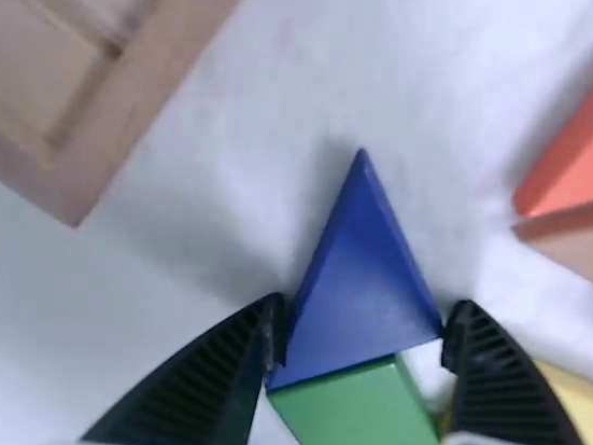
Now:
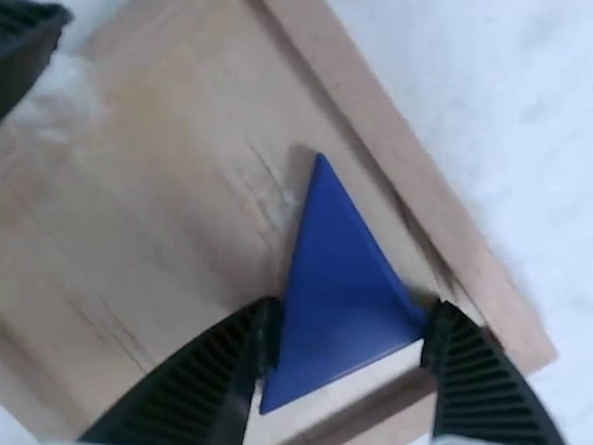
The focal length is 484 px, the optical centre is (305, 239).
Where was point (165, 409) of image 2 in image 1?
on the gripper
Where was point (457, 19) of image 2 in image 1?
out of view
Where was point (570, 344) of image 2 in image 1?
out of view
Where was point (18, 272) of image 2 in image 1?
out of view
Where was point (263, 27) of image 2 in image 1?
out of view
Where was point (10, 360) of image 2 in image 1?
out of view
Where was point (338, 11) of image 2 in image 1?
out of view
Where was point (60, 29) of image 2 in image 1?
out of view
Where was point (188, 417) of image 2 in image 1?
on the gripper
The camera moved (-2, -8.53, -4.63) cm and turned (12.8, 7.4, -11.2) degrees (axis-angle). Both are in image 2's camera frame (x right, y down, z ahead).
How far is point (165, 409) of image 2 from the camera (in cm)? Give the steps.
Match in image 1: it moves with the camera, so can't triangulate
Depth ≈ 8.7 cm
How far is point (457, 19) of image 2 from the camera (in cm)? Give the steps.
Match in image 1: out of view, so can't triangulate
Depth ≈ 9.9 cm
